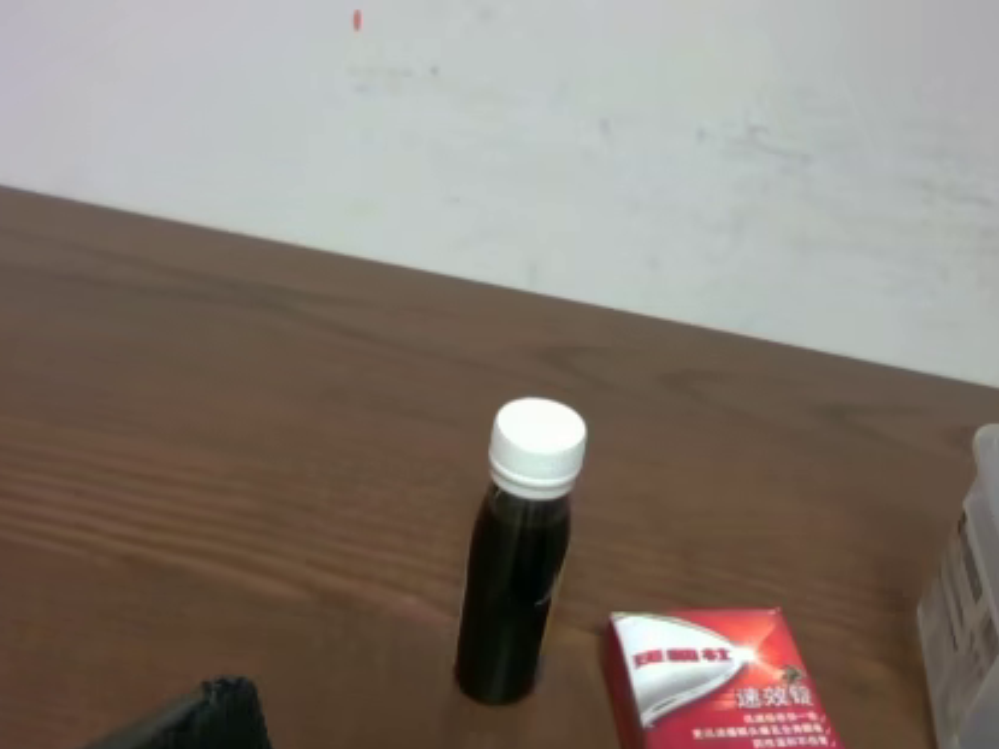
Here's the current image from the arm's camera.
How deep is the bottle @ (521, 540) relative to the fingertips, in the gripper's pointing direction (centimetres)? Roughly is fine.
About 14cm, forward only.
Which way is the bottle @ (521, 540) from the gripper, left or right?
left
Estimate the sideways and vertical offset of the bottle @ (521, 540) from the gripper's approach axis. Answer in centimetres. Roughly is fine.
Move 3cm left and 7cm down.
